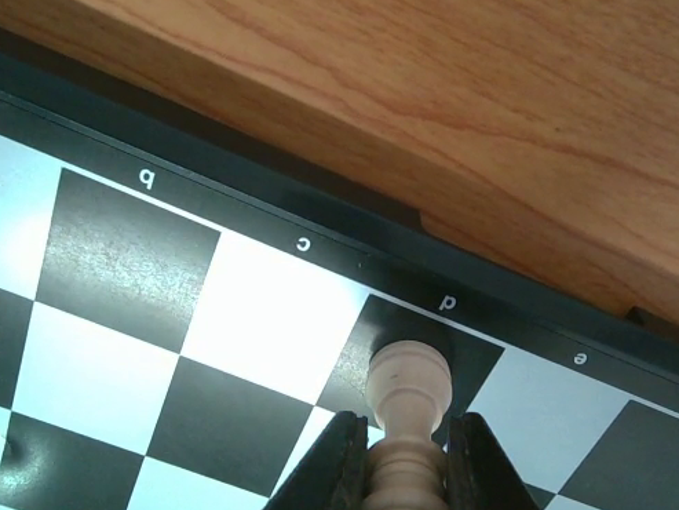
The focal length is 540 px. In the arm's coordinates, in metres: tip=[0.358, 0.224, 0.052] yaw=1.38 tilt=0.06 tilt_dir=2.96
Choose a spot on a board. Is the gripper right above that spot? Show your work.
Board: at (128, 252)
Where the gripper would land: (410, 442)
Gap right in the image ≈ -0.057 m
Gap up in the image ≈ 0.027 m
Image right, in the arm's axes = (cos(yaw), sin(yaw)) = (cos(1.38), sin(1.38)) = (0.190, 0.982)
Image up, in the arm's axes = (-sin(yaw), cos(yaw)) = (-0.982, 0.190)
Move = gap right × image right + gap up × image up = -0.057 × (0.190, 0.982) + 0.027 × (-0.982, 0.190) = (-0.037, -0.051) m
Target = tip + move = (0.358, 0.224) + (-0.037, -0.051) = (0.321, 0.173) m
Distance to move = √((-0.037)² + (-0.051)²) = 0.063 m
Lined up (within 0.02 m)? 0.063 ≥ 0.02, so no
